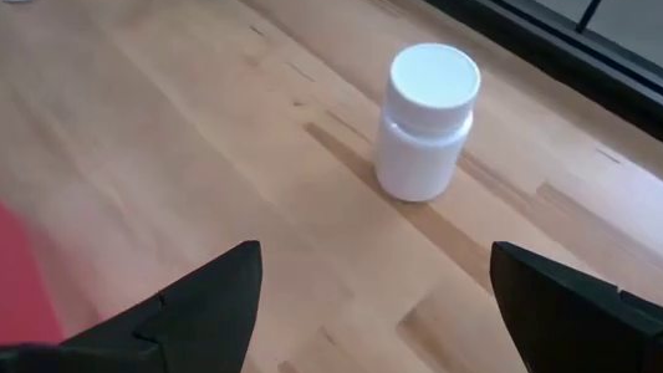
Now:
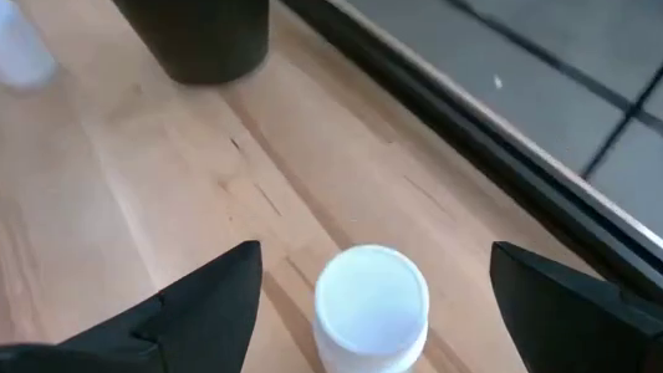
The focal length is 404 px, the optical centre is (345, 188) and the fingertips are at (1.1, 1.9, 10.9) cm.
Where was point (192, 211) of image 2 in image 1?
[231, 87]
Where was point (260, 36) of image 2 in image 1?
out of view
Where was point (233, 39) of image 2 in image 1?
out of view
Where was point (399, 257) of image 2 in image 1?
[457, 52]
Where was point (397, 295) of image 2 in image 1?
[458, 74]
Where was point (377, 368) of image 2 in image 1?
[433, 136]
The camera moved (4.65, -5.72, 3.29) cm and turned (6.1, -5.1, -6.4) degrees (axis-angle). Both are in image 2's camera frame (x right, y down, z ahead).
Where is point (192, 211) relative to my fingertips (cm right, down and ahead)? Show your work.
Match in image 1: (231, 87)
Lens distortion: small
Without the rotation = (231, 87) rotated by (-6.1, 5.1, 6.4) degrees = (280, 124)
Parallax in x = 280 - 192 = 88 px
Pixels from centre = 280 - 345 = -65 px
Depth = (focal length * move right - pixels from centre * move ahead) / parallax = (404 * 4.65 - (-65) * 3.29) / 88 = (1878.6 - (-213.85)) / 88 = 2092.45 / 88 = 23.8 cm
Right of the camera = (x - centre x) * depth / focal length = (192 - 345) * 23.8 / 404 = -9.0 cm
Down from the camera = (y - centre y) * depth / focal length = (211 - 188) * 23.8 / 404 = 1.4 cm
Offset = (right, down, depth) - fingertips = (-9.0, 1.4, 23.8) - (1.1, 1.9, 10.9) = (-10.1, -0.5, 12.9) cm
Between the fingers? no
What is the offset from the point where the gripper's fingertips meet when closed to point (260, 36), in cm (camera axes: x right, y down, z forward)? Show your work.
Match in image 1: out of view, so can't triangulate
Estimated depth ≈ 29.1 cm
Right of the camera = (x - centre x) * depth / focal length = (260 - 345) * 29.1 / 404 = -6.1 cm
Down from the camera = (y - centre y) * depth / focal length = (36 - 188) * 29.1 / 404 = -10.9 cm
Offset = (right, down, depth) - fingertips = (-6.1, -10.9, 29.1) - (1.1, 1.9, 10.9) = (-7.2, -12.8, 18.2) cm
Between the fingers? no
